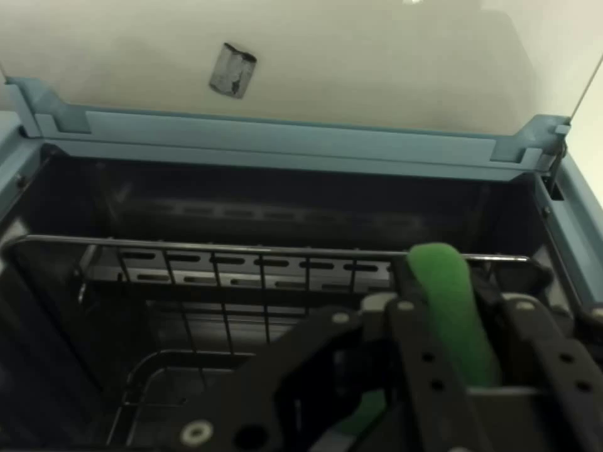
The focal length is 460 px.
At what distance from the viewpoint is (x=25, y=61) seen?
0.836ft

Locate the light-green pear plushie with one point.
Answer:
(453,314)

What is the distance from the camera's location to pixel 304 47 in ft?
0.768

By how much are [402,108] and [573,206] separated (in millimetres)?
103

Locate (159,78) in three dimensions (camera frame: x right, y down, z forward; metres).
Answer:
(-0.075, -0.079, 0.254)

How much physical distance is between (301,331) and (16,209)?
0.155m

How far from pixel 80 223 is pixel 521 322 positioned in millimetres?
232

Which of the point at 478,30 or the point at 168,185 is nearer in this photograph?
the point at 478,30

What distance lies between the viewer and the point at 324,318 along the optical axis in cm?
12.3

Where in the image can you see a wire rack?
[316, 252]

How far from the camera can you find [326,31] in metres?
0.227

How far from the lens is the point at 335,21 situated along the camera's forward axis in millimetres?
223

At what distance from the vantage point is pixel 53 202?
0.236 meters

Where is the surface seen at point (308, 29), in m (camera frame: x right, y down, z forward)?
(0.004, -0.097, 0.227)

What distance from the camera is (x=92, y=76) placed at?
257mm

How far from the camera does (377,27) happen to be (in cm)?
22.3

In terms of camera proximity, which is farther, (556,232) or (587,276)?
(556,232)

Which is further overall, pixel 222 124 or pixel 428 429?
pixel 222 124

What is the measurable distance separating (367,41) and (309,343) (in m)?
0.171
